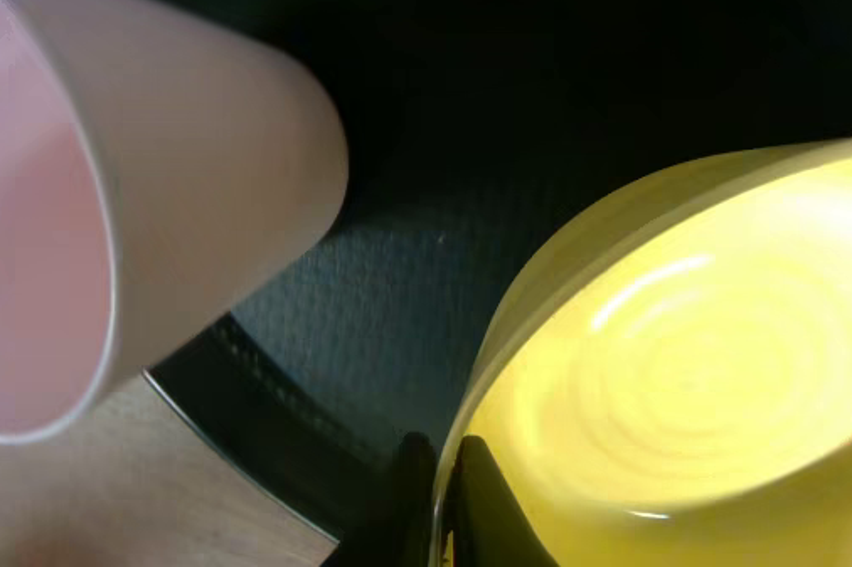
Query: Tell me the gap between the fingertips and the pink cup located at [58, 197]. (in centimeters)
Result: Approximately 9.3 centimetres.
